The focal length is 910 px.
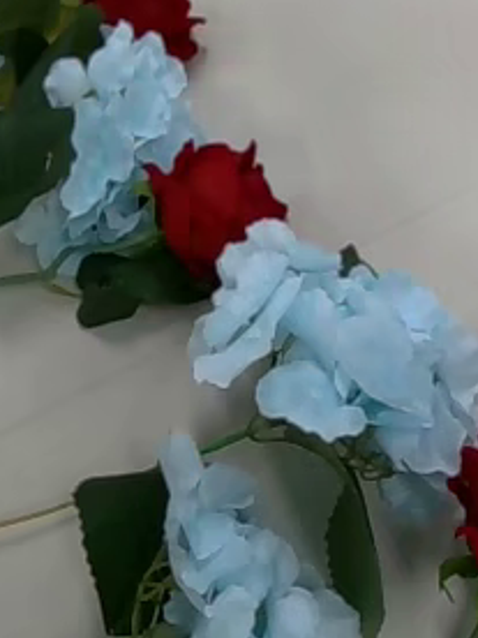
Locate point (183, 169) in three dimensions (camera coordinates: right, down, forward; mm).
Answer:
(-29, -80, 492)

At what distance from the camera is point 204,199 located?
48.1cm

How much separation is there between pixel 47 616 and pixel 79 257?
0.669 feet

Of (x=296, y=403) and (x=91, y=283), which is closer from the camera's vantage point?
(x=296, y=403)

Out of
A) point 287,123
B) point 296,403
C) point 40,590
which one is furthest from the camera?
point 287,123

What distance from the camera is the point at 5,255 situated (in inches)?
23.52

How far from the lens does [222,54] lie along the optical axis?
64.0 centimetres

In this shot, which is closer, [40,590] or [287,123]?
[40,590]

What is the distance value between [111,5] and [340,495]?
1.199 feet

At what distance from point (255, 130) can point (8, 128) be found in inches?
6.03

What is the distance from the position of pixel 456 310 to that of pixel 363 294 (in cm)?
11.1

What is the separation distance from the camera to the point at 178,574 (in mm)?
356

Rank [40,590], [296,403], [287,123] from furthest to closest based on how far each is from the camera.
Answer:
[287,123] > [40,590] > [296,403]

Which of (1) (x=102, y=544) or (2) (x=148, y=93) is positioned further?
(2) (x=148, y=93)

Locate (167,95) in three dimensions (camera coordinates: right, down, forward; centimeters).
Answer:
(-4.2, -13.4, 55.4)

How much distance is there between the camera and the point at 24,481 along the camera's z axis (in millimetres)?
501

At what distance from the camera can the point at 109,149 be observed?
520 millimetres

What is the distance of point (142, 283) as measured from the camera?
0.516 m

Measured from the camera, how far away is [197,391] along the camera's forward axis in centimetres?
49.7

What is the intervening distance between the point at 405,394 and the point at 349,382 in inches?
0.90

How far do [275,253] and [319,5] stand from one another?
305 mm

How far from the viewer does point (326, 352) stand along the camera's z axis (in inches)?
14.59

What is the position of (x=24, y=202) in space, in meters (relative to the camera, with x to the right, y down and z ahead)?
(-0.119, -0.065, 0.524)
